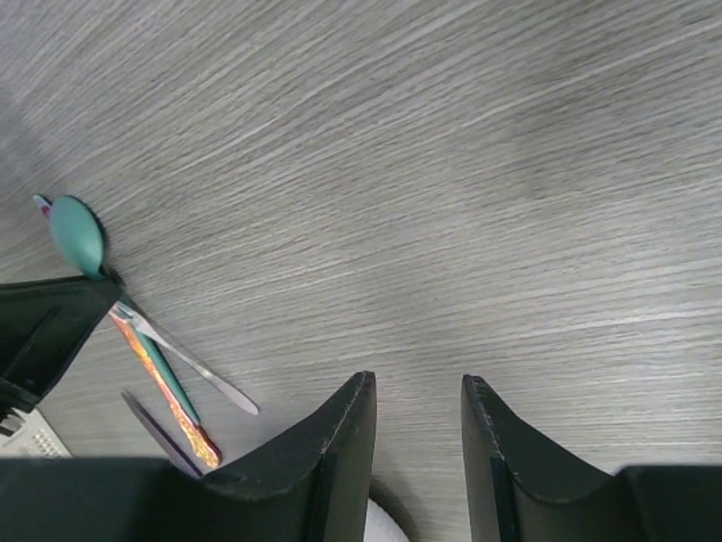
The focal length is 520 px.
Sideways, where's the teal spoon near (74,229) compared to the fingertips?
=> 206 mm left
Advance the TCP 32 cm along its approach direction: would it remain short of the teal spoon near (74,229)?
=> no
